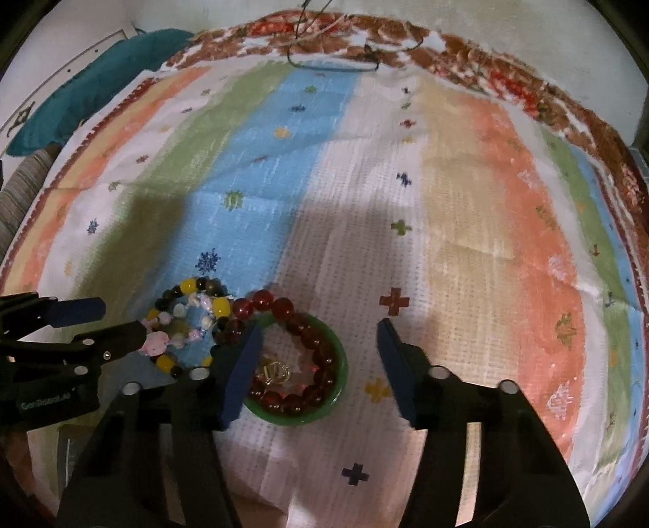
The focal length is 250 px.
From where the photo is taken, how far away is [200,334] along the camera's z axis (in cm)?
15.3

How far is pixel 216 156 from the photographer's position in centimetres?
23.7

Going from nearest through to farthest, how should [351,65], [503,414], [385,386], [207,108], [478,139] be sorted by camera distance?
[503,414]
[385,386]
[478,139]
[207,108]
[351,65]

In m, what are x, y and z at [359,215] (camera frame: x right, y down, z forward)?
(0.028, -0.040, 0.194)

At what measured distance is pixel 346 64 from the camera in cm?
36.8

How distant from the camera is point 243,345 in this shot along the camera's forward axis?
92 mm

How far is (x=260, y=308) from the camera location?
145 mm

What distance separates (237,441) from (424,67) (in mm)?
656

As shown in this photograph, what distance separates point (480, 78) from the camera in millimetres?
370

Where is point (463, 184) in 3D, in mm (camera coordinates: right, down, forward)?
(141, -82, 215)

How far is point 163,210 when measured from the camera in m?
0.20

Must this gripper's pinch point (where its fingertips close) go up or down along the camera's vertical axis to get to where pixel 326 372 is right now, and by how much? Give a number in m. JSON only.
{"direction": "down", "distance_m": 0.027}

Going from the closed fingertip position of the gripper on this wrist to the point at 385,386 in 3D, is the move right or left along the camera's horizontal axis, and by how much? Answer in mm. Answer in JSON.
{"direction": "right", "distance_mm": 37}

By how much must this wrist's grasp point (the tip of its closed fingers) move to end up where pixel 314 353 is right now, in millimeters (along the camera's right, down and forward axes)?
(-7, 16, 13)

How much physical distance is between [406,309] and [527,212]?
199mm

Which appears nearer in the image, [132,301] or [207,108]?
[132,301]

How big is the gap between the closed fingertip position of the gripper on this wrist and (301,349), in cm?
3.1

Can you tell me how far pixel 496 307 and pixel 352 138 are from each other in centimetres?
21.6

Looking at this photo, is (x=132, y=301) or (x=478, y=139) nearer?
(x=132, y=301)

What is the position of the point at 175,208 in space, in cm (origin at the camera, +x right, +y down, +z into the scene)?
(-14.3, -5.5, 20.6)

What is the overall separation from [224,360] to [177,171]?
23.8cm

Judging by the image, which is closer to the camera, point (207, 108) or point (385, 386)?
point (385, 386)

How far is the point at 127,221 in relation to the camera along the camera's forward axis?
19.9 centimetres

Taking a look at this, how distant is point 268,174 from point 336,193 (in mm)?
68

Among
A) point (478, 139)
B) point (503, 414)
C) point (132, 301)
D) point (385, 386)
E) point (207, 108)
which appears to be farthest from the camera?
point (207, 108)

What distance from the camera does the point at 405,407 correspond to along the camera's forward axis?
0.240ft

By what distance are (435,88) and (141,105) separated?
23.08 inches
